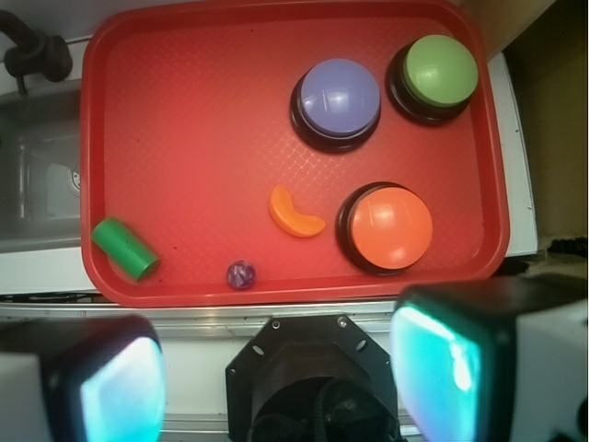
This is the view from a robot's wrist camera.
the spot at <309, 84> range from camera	0.267 m.
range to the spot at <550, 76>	0.279 m.
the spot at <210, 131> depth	0.299 m.
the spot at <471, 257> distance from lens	0.293 m.
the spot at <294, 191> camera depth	0.295 m.
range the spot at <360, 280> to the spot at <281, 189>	0.113 m.
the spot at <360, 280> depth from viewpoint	0.285 m.
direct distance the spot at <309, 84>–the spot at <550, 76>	0.256 m.
